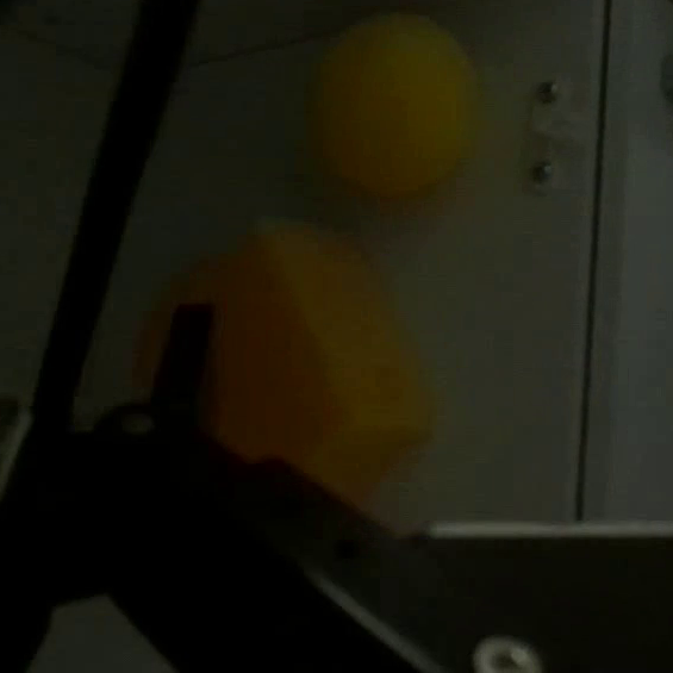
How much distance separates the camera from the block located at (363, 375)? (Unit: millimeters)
around 319 mm
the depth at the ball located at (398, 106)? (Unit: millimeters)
around 327 mm
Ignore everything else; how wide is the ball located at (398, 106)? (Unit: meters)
around 0.067 m
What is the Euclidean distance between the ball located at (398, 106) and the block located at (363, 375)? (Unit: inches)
around 4.0 in
